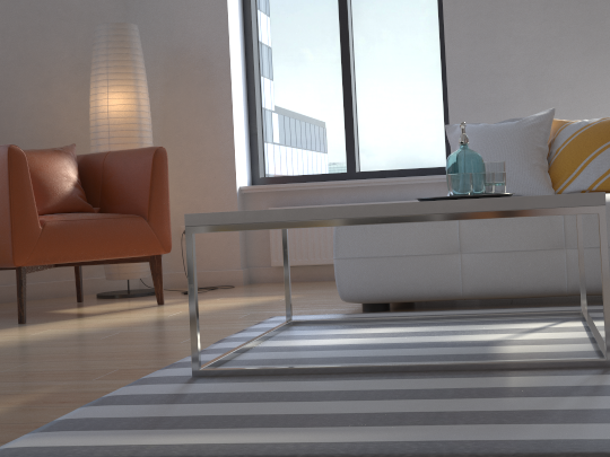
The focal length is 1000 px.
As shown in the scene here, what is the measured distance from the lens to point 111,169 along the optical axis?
17.0ft

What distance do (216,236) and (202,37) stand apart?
1.21 meters

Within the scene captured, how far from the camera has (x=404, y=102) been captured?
20.7 ft

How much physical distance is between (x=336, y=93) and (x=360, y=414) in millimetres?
4505

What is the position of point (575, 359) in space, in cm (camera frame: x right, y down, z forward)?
(68, 33, 249)

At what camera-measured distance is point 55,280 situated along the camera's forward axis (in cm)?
595

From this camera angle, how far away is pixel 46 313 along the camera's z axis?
4.98 metres

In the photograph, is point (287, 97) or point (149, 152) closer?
point (149, 152)

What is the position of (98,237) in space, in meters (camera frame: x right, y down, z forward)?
(-0.96, 0.04, 4.74)

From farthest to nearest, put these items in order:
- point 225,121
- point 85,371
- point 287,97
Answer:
point 287,97, point 225,121, point 85,371

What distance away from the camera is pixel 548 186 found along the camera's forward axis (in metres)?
4.48

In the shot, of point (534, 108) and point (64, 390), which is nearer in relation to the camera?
point (64, 390)

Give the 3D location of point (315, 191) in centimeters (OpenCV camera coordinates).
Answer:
(7, -23, 613)

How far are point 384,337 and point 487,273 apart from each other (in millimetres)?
869

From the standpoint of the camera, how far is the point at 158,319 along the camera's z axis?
14.3ft

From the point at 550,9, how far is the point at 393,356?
343 cm

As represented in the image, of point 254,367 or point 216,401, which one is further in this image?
point 254,367

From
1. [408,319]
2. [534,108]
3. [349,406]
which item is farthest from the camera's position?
[534,108]

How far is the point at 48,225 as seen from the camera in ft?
15.0

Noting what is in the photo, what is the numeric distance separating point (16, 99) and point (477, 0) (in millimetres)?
2725

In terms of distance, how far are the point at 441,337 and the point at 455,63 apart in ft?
9.70

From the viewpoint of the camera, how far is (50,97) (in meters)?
5.94

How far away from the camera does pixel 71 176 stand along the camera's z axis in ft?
16.6
